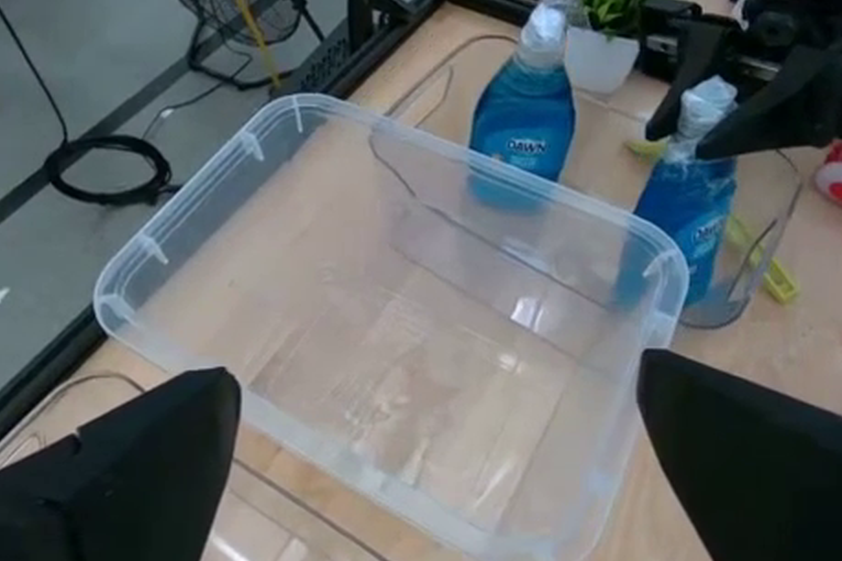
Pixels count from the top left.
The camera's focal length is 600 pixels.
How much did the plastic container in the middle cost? I can't tell the container's price from the photo.
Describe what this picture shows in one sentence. An empty see-through plastic container sits on a wooden table between gripper fingers, with two bottles of dish soap and a potted plant behind it.
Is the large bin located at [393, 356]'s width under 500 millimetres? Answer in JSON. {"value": true}
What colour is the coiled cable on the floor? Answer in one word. Black
